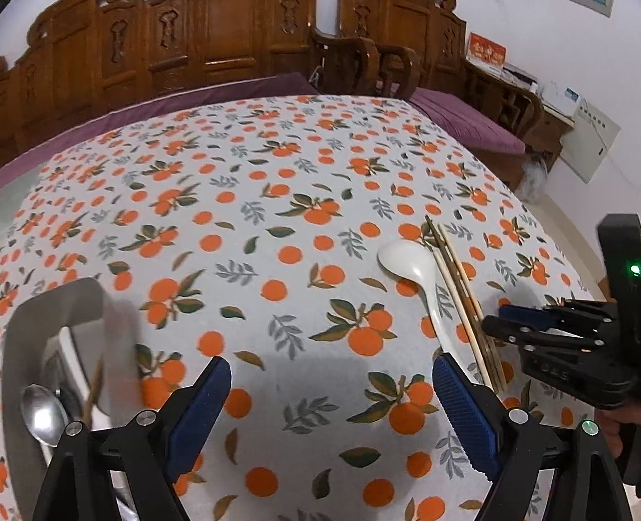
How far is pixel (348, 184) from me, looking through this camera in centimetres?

34 cm.

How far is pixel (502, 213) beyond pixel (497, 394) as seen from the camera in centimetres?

17 cm.

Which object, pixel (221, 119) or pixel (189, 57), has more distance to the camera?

Pixel (189, 57).

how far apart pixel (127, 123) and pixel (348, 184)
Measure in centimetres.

86 cm.

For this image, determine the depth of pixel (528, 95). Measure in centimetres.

81 cm.

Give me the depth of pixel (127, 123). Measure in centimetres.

72 cm.

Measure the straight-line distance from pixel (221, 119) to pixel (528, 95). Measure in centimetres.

119 cm.

